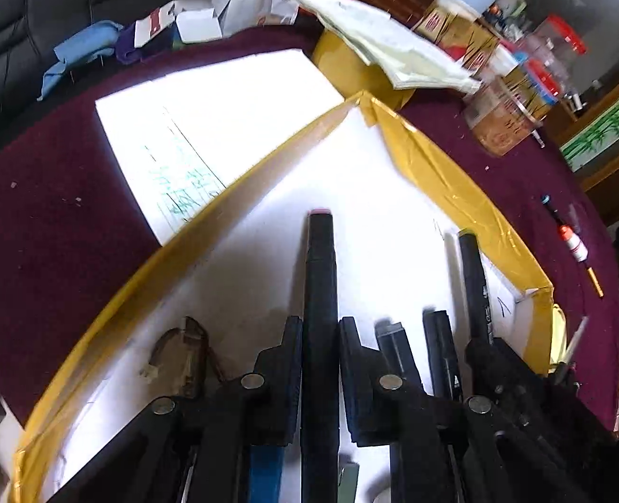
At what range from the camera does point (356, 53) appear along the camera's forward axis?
19.1 centimetres

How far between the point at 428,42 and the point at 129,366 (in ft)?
1.512

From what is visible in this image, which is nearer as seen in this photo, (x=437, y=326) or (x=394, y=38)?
(x=437, y=326)

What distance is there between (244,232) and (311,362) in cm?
7.1

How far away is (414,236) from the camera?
189 millimetres

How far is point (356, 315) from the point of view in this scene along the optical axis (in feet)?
0.496

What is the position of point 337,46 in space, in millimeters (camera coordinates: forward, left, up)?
(207, -23, 178)

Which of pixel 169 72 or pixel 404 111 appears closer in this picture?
pixel 169 72

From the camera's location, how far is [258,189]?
14.0 cm

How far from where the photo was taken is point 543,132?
508 millimetres

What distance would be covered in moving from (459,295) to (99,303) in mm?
220

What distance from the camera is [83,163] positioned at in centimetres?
12.9

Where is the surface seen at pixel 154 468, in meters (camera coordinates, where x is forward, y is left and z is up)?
(0.043, 0.033, -0.046)

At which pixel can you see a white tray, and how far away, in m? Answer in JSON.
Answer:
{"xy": [446, 168], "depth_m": 0.186}

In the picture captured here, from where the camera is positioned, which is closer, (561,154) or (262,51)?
(262,51)

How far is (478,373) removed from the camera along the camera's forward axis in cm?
13.3

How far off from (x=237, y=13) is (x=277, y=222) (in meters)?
0.725

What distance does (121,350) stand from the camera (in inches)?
3.91
